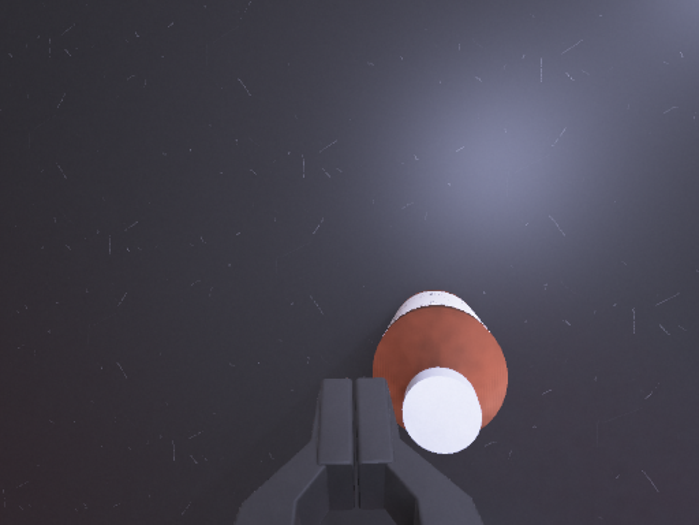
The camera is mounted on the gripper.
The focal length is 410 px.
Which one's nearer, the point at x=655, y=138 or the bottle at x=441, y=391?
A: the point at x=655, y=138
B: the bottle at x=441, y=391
B
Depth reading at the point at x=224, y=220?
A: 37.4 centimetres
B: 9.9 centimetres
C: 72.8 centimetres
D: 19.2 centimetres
A
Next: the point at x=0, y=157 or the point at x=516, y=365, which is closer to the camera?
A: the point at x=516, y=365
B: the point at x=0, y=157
A
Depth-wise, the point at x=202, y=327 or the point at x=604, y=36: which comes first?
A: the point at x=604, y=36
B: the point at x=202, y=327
A
